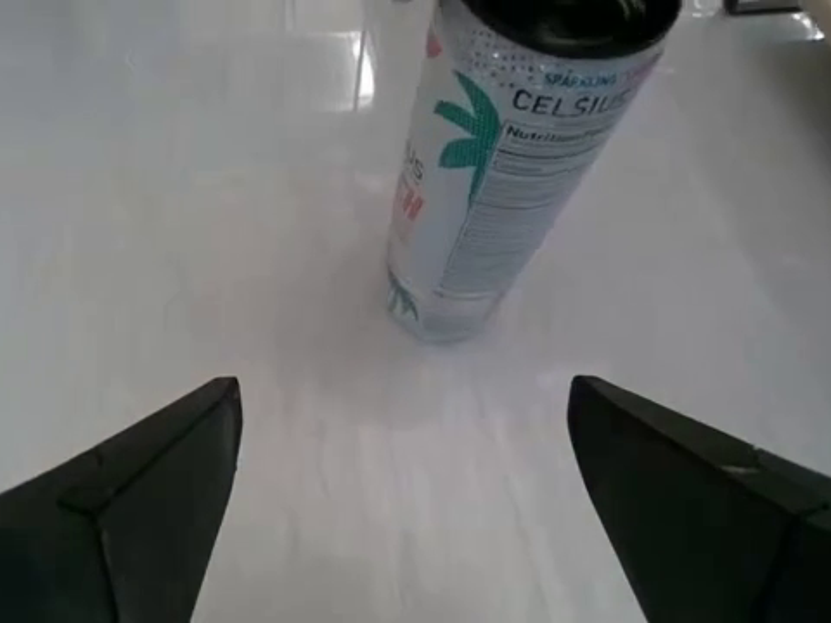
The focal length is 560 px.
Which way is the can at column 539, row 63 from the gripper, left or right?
right
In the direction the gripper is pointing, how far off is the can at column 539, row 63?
4.2 cm
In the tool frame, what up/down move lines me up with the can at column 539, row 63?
6.4 cm up
